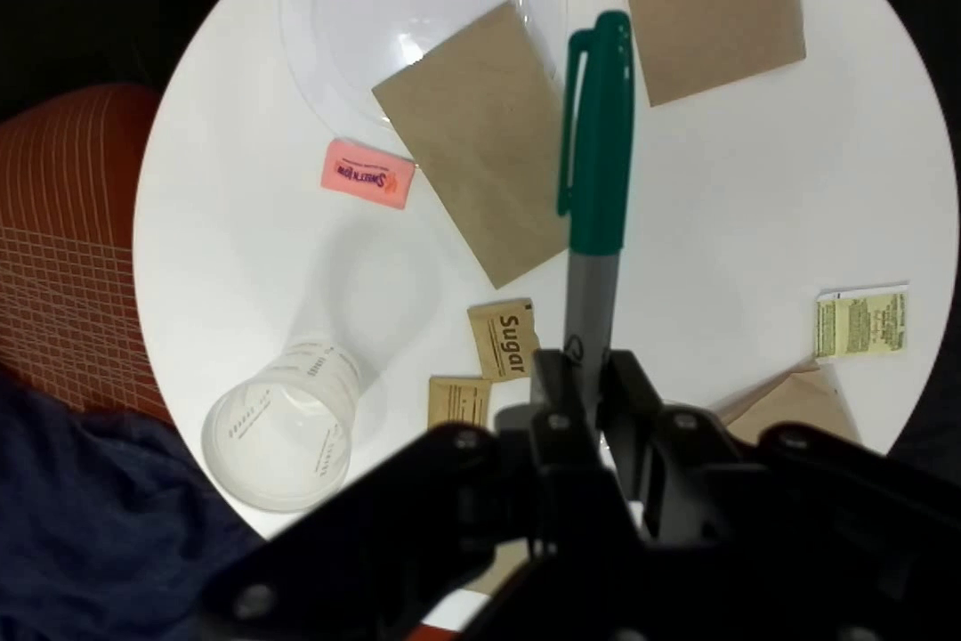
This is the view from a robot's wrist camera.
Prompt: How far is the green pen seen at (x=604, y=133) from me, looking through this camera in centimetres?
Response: approximately 13.9 cm

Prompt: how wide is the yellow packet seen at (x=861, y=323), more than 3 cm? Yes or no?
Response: yes

